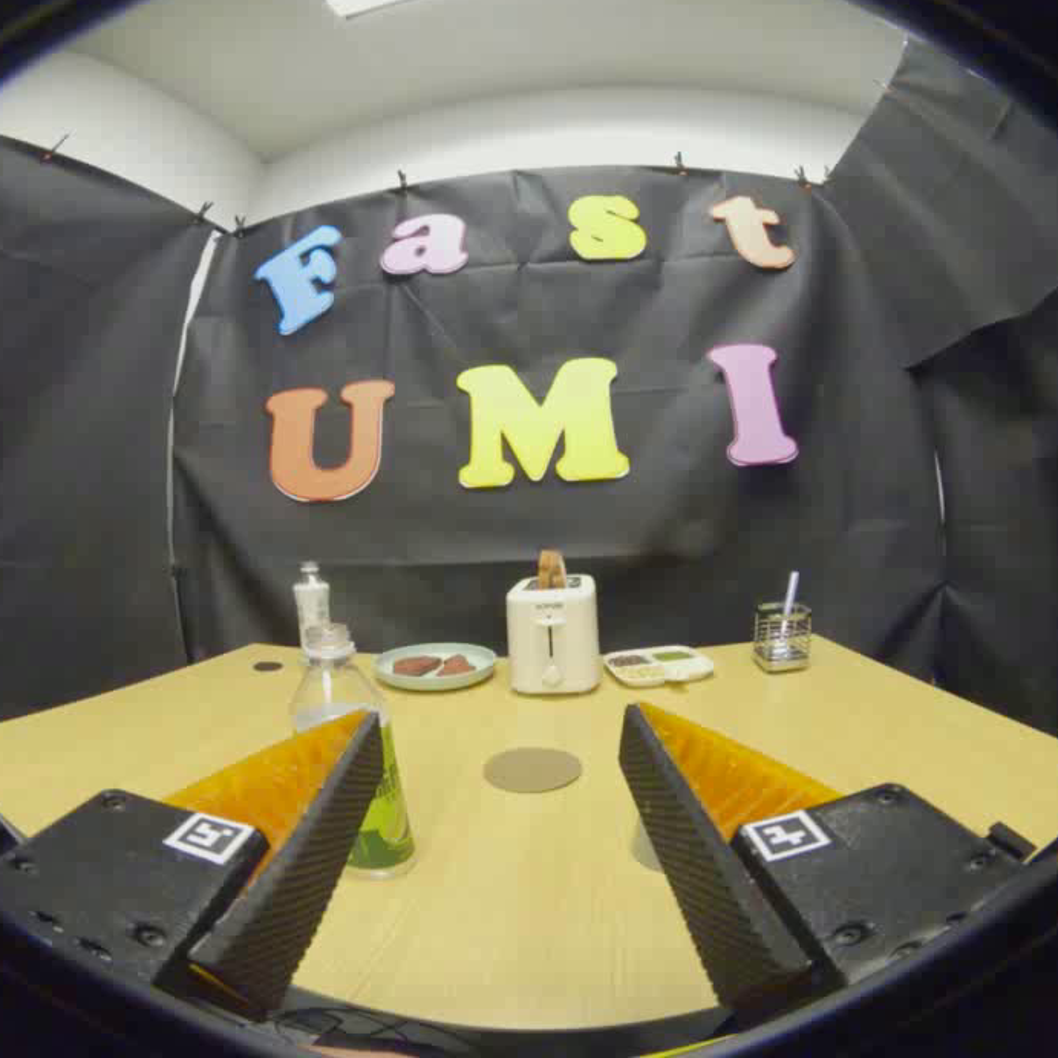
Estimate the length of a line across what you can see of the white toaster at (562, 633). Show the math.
Physical size ≈ 12.0 cm
Opposite edges: (509, 637), (597, 632)
Apparent size = sqrt((597 - 509)^2 + (637 - 632)^2) = 88 px
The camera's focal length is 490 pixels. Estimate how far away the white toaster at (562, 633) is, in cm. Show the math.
Distance from the camera = focal length * physical size / apparent size = 490 * 12.0 / 88 = 66.8 cm
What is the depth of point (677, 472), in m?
0.938
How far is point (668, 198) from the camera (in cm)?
100.1
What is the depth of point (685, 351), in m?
0.965
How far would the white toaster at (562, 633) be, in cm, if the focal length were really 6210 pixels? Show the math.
Distance from the camera = focal length * physical size / apparent size = 6210 * 12.0 / 88 = 846.8 cm
